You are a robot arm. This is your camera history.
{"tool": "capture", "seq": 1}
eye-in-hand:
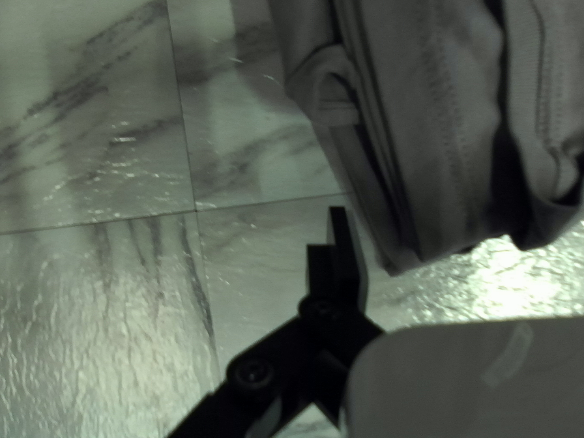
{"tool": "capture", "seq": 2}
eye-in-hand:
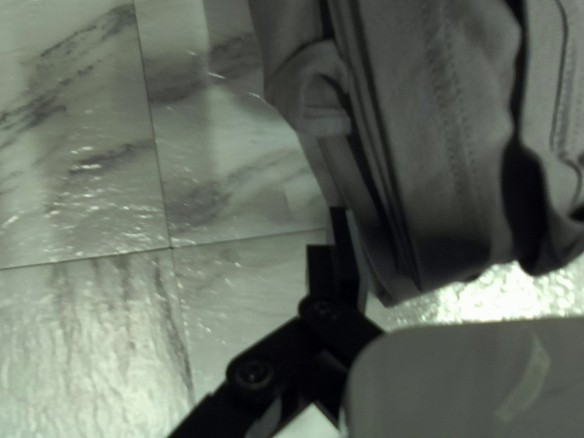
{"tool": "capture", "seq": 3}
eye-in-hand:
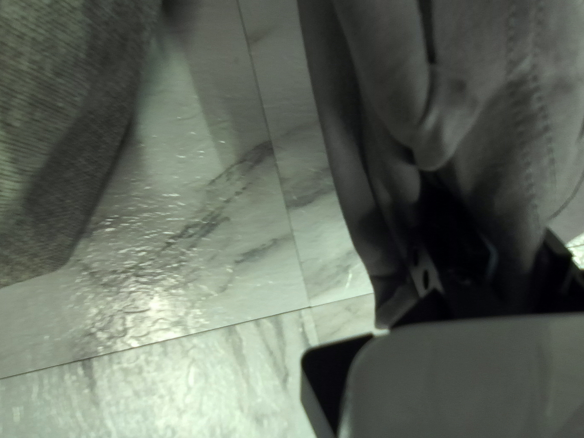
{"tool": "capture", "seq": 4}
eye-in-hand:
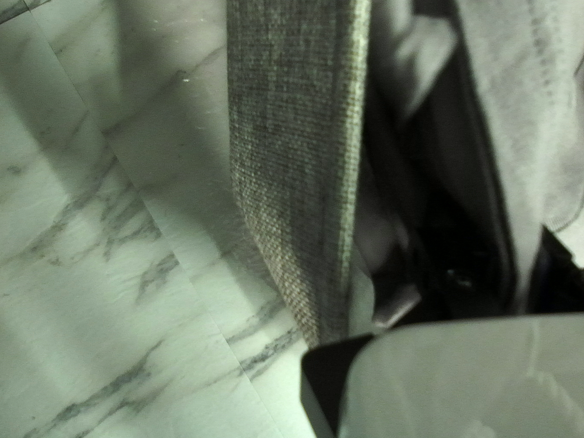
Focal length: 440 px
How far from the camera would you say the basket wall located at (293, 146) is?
about 0.115 m

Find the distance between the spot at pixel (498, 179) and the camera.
about 0.116 m

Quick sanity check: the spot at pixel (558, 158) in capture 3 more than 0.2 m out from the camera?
no

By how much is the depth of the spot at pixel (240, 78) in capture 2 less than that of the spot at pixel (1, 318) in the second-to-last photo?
0.066 m

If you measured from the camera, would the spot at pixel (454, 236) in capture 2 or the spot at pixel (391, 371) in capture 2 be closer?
the spot at pixel (391, 371) in capture 2

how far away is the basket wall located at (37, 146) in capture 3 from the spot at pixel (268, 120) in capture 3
about 0.113 m

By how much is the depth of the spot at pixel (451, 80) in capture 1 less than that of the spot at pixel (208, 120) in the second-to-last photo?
0.078 m

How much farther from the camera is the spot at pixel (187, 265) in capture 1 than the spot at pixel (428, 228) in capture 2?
0.053 m

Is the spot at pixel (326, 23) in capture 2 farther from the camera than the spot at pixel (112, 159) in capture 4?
no

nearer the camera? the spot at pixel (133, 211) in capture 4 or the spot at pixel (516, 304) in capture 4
the spot at pixel (516, 304) in capture 4

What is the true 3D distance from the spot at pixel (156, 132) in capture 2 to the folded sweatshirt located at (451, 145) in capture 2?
about 0.108 m

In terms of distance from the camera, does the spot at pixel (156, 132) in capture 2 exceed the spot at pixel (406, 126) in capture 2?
yes

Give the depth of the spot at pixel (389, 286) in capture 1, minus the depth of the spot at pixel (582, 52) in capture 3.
0.087 m

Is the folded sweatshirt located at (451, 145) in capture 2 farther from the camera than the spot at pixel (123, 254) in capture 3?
no

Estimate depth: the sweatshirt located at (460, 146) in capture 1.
about 0.156 m

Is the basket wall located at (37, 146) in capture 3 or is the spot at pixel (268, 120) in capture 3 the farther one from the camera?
the spot at pixel (268, 120) in capture 3

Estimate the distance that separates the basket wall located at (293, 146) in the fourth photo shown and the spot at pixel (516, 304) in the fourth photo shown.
about 0.077 m

